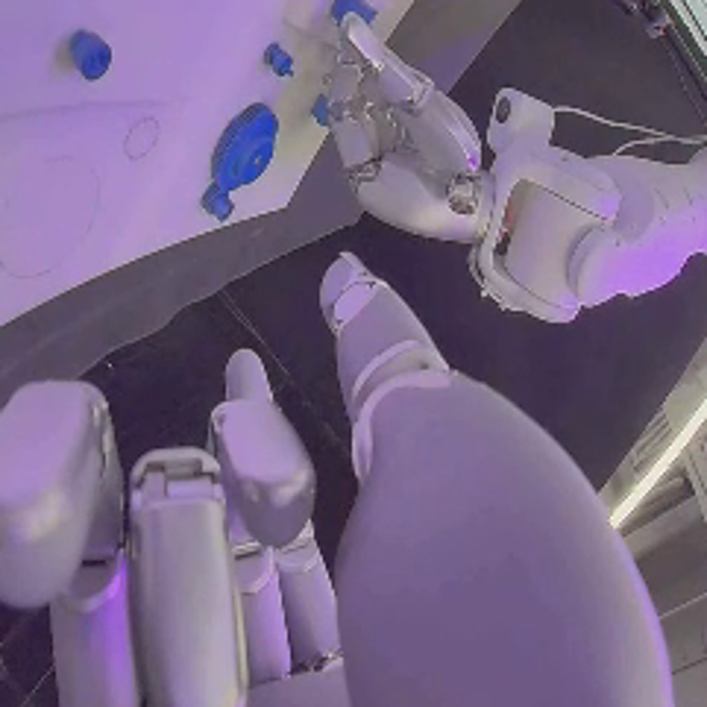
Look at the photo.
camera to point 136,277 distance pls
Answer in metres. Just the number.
0.296
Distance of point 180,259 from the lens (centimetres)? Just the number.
34.0
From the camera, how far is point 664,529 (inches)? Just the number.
79.1
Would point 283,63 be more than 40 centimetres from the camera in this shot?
No.
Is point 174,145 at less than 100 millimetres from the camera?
No.
